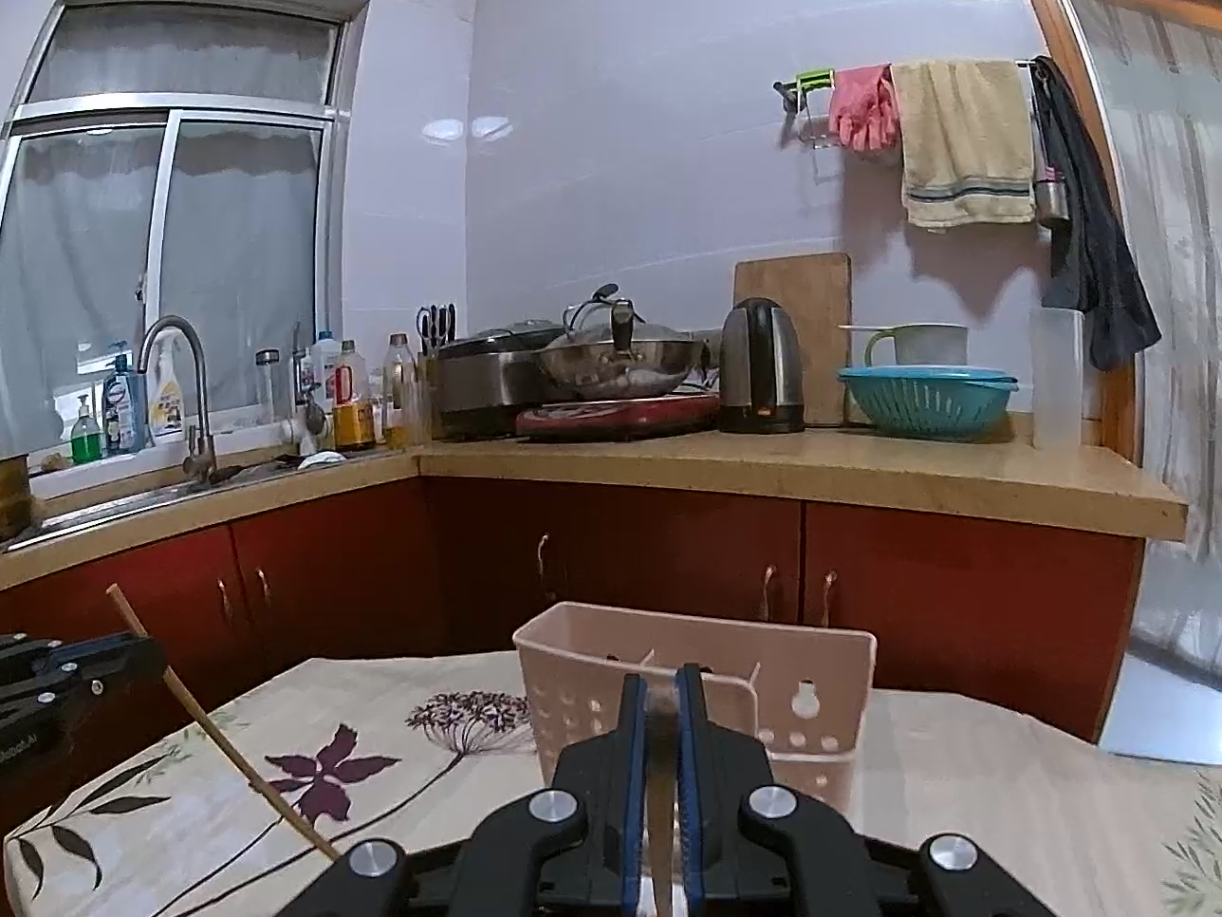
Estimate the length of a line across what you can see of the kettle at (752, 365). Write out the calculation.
Physical size: about 13.5 cm
Opposite edges: (720, 365), (801, 365)
Size in the image = 801 - 720 = 81 px
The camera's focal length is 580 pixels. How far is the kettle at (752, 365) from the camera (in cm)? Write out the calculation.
Depth = focal length * physical size / size in the image = 580 * 13.5 / 81 = 96.7 cm
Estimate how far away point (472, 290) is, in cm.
163.8
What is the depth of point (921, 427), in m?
0.81
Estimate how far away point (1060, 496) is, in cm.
43.7
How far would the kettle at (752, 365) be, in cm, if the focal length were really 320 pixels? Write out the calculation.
Depth = focal length * physical size / size in the image = 320 * 13.5 / 81 = 53.3 cm
